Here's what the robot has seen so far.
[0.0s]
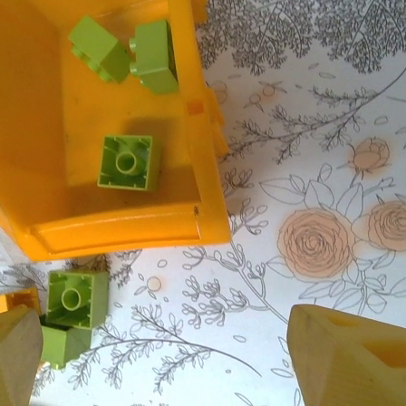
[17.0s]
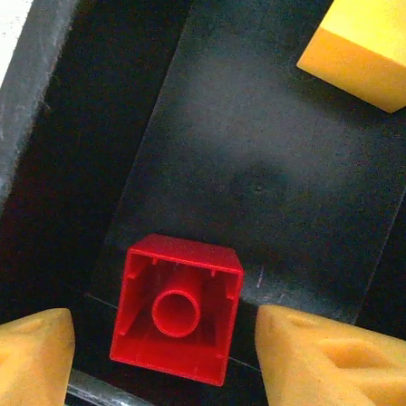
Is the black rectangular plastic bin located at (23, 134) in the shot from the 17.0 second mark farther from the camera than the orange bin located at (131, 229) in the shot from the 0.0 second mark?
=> No.
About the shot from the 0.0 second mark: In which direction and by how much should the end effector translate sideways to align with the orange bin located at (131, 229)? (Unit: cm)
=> 1.6 centimeters left.
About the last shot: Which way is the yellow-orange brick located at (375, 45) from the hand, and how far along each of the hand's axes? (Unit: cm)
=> 5.9 centimeters right, 6.7 centimeters up and 3.6 centimeters forward.
